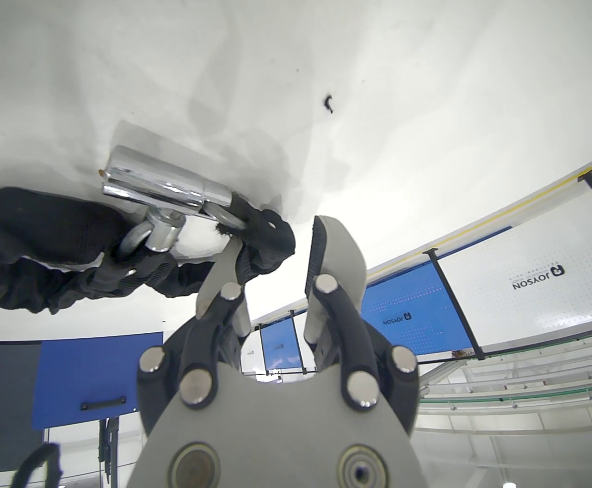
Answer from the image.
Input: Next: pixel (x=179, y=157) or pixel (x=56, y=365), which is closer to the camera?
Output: pixel (x=179, y=157)
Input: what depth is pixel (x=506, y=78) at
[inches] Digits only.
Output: 3.3
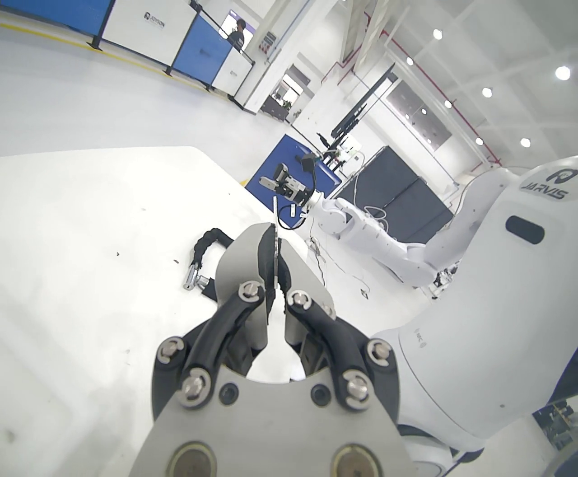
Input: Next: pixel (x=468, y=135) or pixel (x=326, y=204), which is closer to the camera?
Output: pixel (x=326, y=204)
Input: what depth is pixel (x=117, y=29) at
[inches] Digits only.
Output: 95.9
